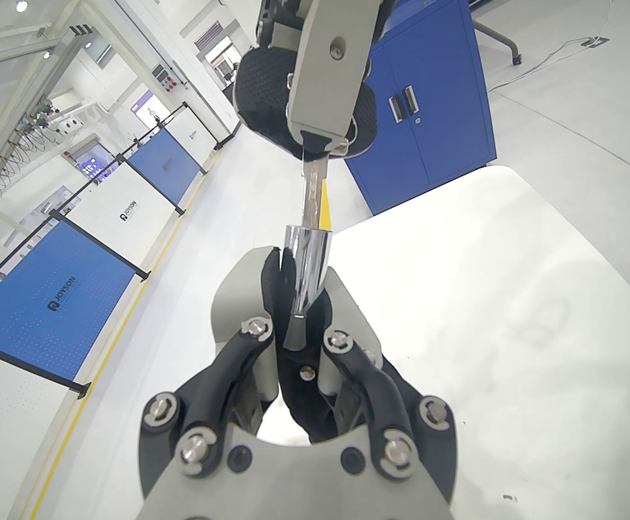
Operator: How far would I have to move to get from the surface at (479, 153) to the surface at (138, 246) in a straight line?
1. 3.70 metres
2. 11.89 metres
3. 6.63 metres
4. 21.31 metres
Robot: 1. 3.70 metres
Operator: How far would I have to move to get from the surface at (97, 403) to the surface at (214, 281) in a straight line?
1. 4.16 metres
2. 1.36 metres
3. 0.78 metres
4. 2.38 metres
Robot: 2. 1.36 metres
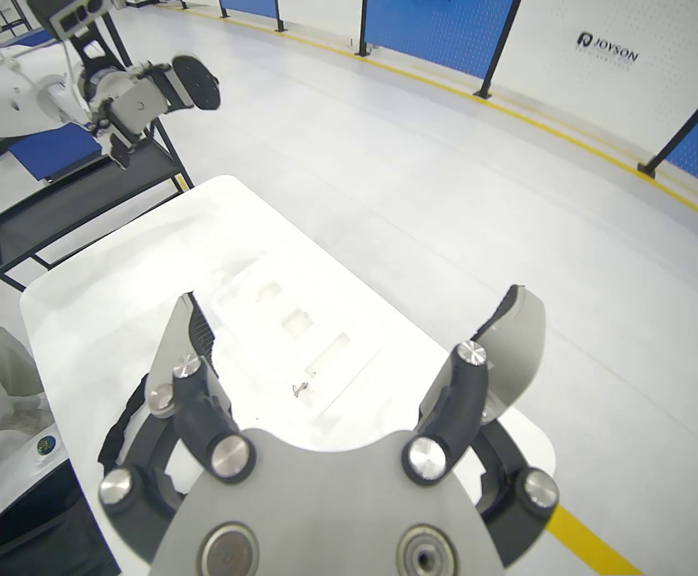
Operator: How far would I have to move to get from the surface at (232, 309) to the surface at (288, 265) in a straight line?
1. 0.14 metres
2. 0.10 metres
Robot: 1. 0.14 metres
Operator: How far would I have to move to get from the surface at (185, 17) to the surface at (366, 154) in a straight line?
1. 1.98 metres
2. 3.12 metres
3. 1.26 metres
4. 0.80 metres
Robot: 2. 3.12 metres
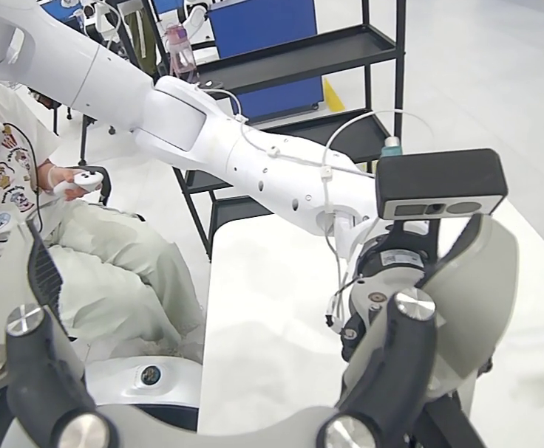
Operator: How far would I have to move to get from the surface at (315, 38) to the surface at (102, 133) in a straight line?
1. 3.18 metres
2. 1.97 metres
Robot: 2. 1.97 metres
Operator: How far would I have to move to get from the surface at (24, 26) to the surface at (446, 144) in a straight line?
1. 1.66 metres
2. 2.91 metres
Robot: 1. 1.66 metres
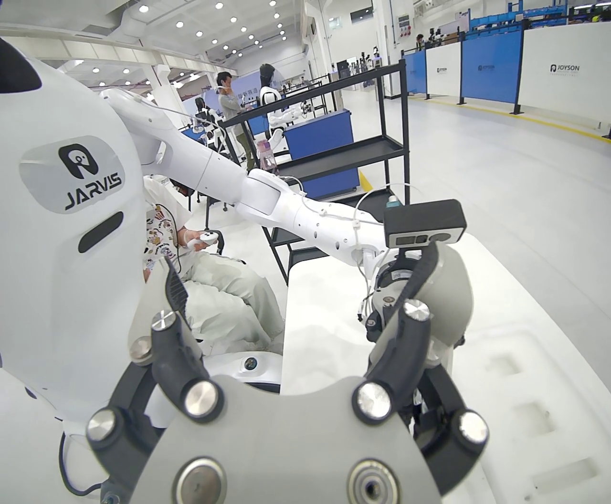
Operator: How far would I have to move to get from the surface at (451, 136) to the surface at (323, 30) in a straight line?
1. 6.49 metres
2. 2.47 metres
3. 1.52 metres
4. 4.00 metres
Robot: 4. 4.00 metres
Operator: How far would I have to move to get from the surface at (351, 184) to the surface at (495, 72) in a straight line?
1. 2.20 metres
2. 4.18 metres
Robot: 1. 2.20 metres
